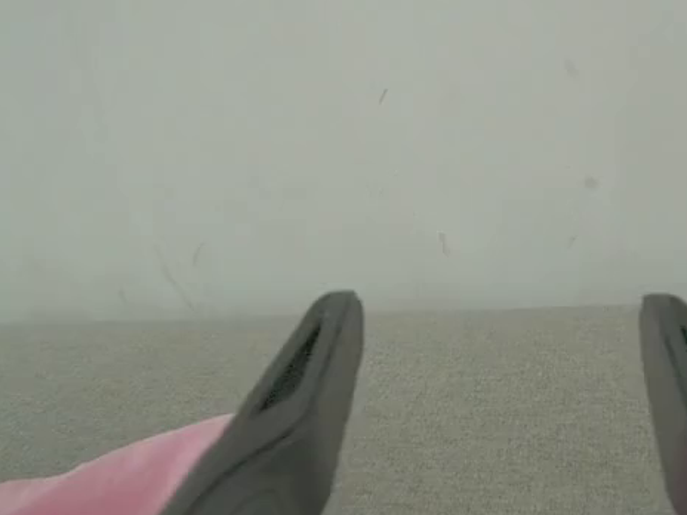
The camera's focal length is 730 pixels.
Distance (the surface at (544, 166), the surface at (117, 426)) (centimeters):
33.2
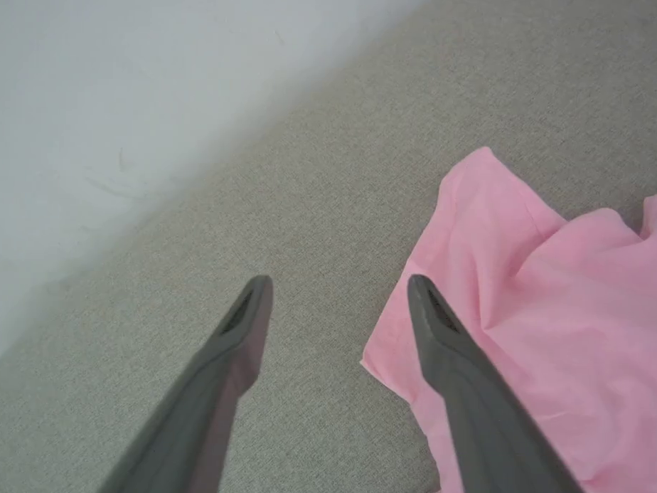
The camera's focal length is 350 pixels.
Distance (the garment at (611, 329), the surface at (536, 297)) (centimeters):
4.0
